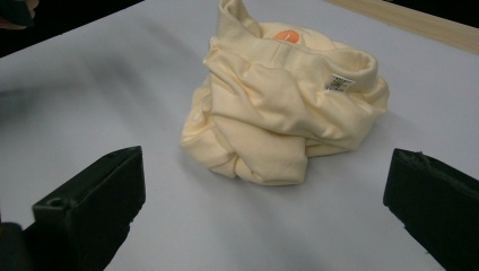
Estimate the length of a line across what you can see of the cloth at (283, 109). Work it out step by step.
Real size ≈ 14.2 cm
Endpoints: (207, 77), (360, 141)
Size in the image = √((360 − 207)² + (141 − 77)²) = 166 px
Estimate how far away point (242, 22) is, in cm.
23.3
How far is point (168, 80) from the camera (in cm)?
32.8
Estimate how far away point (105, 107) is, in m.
0.314
